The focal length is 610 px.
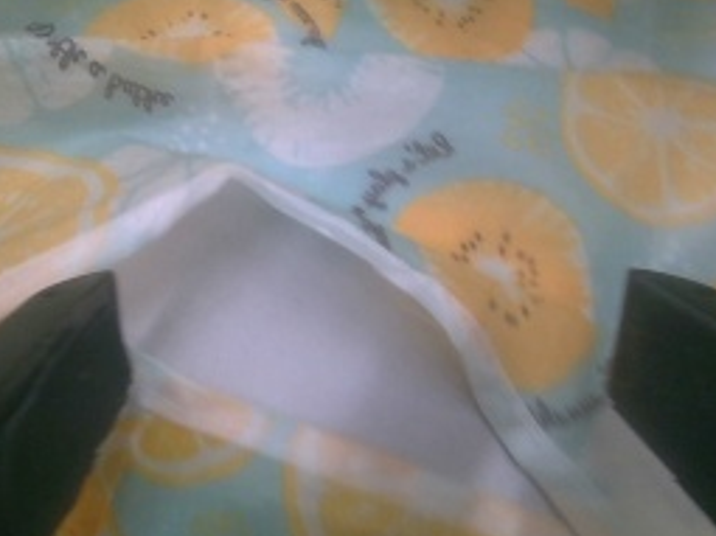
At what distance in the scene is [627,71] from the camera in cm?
15.4

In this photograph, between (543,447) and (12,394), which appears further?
(543,447)

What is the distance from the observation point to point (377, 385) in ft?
0.376

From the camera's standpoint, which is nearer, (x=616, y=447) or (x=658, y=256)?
(x=616, y=447)

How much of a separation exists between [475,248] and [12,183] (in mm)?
92

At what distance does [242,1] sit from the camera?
0.143 metres

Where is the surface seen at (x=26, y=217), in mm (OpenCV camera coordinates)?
(-62, -9, 108)

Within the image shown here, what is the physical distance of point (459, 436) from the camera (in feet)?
0.372

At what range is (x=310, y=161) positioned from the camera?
128mm

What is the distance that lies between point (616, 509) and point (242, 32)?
12.1 cm

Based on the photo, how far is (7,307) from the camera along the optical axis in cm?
8.9

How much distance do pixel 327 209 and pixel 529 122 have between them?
2.11 inches

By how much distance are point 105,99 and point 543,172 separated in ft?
0.313

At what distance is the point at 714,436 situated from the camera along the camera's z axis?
0.077 metres

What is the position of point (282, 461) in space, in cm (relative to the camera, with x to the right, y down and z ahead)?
(-1.3, 3.4, 10.6)

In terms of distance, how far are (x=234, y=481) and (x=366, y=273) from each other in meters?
0.046

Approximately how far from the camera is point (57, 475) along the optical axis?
6.7 centimetres

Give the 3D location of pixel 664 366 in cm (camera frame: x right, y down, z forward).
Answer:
(4.1, 1.3, 8.5)

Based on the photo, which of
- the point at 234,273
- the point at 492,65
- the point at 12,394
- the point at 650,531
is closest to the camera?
the point at 12,394

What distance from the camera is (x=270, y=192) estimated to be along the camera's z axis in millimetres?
121

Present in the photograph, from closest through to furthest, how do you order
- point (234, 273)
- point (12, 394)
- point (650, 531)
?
point (12, 394) → point (650, 531) → point (234, 273)

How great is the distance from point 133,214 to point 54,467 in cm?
5.5

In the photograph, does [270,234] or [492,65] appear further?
[492,65]
